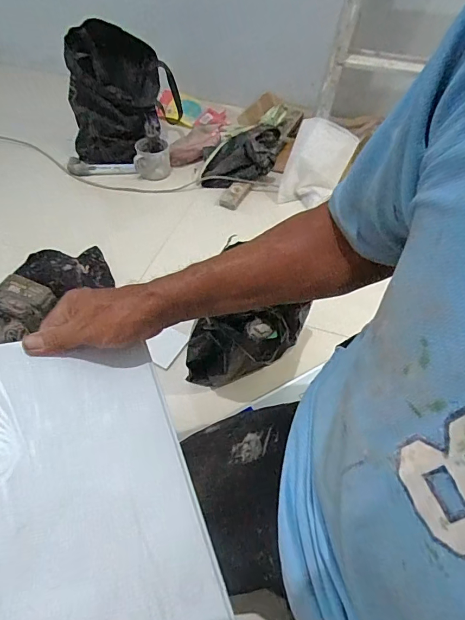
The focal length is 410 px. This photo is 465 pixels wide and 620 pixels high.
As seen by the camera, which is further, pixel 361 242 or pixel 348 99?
pixel 348 99

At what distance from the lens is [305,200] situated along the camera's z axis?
121.4cm

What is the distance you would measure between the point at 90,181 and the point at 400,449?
4.056ft

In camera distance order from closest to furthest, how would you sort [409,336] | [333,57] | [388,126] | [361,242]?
[409,336] < [388,126] < [361,242] < [333,57]

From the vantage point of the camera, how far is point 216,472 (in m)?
0.486

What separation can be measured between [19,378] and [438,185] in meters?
0.391

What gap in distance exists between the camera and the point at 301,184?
47.30 inches

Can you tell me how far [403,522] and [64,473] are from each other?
0.297 metres

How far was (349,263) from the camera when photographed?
41.4 cm

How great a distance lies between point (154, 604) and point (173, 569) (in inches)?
1.19

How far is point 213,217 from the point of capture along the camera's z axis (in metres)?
1.201

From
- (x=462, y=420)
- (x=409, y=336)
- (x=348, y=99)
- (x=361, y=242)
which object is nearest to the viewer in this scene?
(x=462, y=420)

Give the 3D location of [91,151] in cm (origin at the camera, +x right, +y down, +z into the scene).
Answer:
(-43.5, -49.0, 127.3)

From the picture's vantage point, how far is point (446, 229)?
21.1cm

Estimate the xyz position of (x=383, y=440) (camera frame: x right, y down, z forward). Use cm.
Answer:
(9.3, 8.0, 25.5)

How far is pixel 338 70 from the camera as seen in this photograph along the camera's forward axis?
107.1 cm

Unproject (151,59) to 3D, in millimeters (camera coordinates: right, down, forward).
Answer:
(-239, -740, 1224)

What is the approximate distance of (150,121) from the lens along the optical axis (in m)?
1.273

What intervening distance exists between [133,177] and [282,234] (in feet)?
3.208

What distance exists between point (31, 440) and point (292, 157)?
3.389ft

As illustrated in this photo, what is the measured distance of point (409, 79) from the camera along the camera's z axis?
1.488m

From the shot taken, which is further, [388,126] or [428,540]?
[388,126]

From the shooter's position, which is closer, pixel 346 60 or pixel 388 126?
pixel 388 126
